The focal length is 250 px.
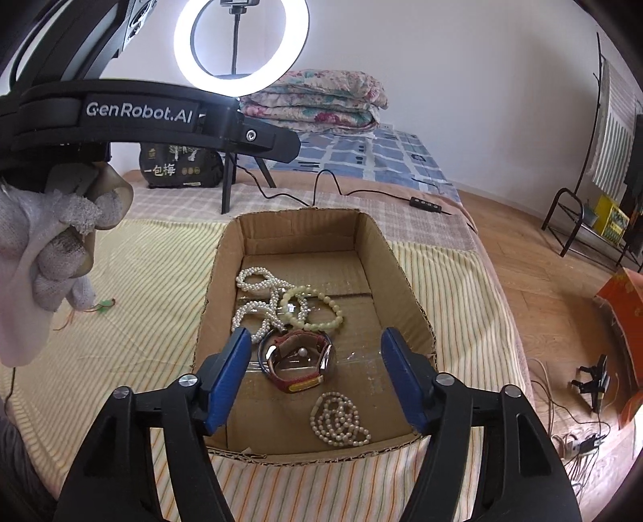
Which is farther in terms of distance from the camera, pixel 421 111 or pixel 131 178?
pixel 421 111

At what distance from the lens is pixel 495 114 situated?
3.410 feet

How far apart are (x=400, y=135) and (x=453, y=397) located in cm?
142.3

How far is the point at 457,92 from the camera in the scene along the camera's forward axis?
1.050 m

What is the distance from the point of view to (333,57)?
110.4 centimetres

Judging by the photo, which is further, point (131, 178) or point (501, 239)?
point (501, 239)

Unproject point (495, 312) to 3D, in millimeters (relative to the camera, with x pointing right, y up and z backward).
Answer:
(230, -58, -253)

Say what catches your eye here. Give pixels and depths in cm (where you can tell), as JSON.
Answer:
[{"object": "tripod", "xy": [235, 44]}, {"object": "small pearl strand", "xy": [340, 422]}, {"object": "red-strapped watch", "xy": [302, 361], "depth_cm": 21.2}, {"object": "pale green bead bracelet", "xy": [314, 309]}, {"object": "open cardboard box", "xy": [402, 282], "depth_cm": 21.7}]

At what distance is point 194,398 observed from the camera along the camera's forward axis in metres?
0.065

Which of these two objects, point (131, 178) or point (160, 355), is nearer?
point (160, 355)

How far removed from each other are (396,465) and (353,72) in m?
1.224

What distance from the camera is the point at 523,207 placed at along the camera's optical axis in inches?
53.21

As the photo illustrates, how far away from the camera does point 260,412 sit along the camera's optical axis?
174 millimetres

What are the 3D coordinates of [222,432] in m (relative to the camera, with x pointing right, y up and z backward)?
(-0.075, -0.132, -0.155)

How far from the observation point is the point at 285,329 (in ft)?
0.752

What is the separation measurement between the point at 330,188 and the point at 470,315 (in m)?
0.367

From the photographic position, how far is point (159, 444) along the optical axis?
0.140m

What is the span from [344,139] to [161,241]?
87.0cm
